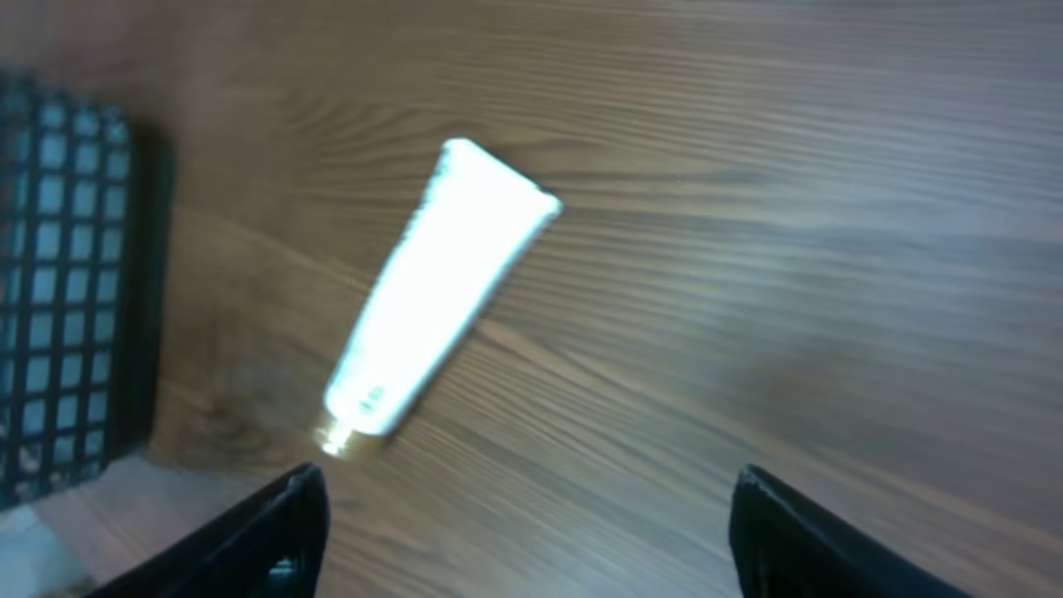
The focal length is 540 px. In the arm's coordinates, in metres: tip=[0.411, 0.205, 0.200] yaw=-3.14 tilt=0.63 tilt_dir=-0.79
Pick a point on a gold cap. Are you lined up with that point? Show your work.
Gold cap: at (344, 442)
Where the gripper would land if lowered straight down: (709, 367)
Error right in the image ~ -0.235 m
Error up in the image ~ -0.066 m
Image right, in the arm's axes = (cos(yaw), sin(yaw)) = (cos(-3.14), sin(-3.14)) = (-1.000, -0.002)
Image up, in the arm's axes = (-sin(yaw), cos(yaw)) = (0.002, -1.000)
Move = error right * image right + error up * image up = -0.235 * (-1.000, -0.002) + (-0.066) * (0.002, -1.000) = (0.235, 0.066) m
New position = tip + move = (0.411, 0.205) + (0.235, 0.066) = (0.646, 0.271) m
Length of the move = sqrt(0.235**2 + 0.066**2) = 0.244 m
Lined up (within 0.02 m)? 0.244 >= 0.02, so no
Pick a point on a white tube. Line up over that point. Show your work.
White tube: at (485, 213)
Where the gripper would land if lowered straight down: (709, 367)
Error right in the image ~ -0.118 m
Error up in the image ~ 0.083 m
Image right, in the arm's axes = (cos(yaw), sin(yaw)) = (cos(-3.14), sin(-3.14)) = (-1.000, -0.002)
Image up, in the arm's axes = (-sin(yaw), cos(yaw)) = (0.002, -1.000)
Move = error right * image right + error up * image up = -0.118 * (-1.000, -0.002) + 0.083 * (0.002, -1.000) = (0.118, -0.083) m
New position = tip + move = (0.411, 0.205) + (0.118, -0.083) = (0.529, 0.122) m
Length of the move = sqrt(0.118**2 + (-0.083)**2) = 0.144 m
Lined up before the move (within 0.02 m)? 0.144 >= 0.02, so no
